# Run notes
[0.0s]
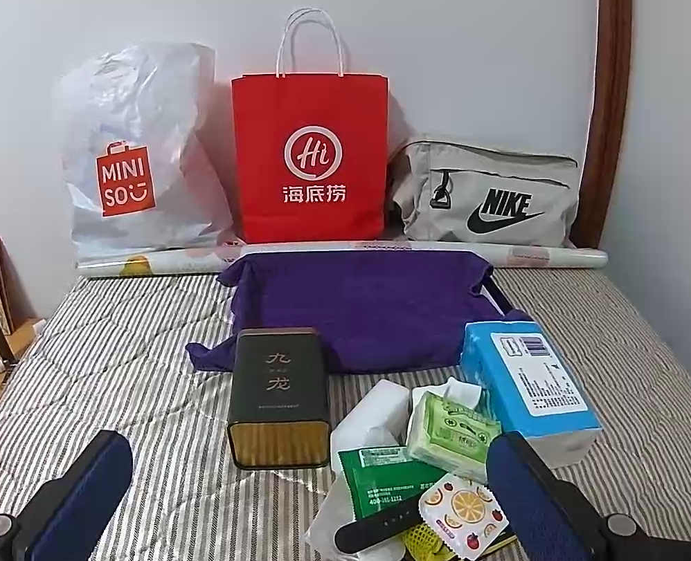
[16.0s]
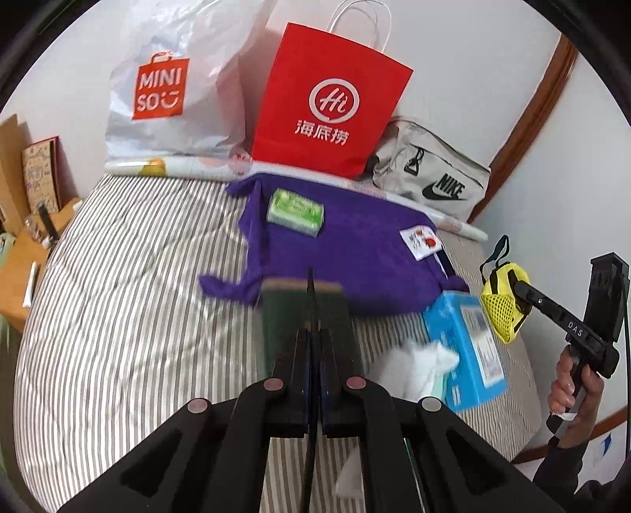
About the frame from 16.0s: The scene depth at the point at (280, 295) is 199 mm.
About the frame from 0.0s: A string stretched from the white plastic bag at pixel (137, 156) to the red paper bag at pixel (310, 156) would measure 251 mm.
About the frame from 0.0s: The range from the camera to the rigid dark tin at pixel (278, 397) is 321 mm.
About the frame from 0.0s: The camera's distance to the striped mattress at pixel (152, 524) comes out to 269 mm.
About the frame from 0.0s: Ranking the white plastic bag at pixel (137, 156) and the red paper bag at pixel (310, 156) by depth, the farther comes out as the red paper bag.
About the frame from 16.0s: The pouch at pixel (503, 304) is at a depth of 173 mm.
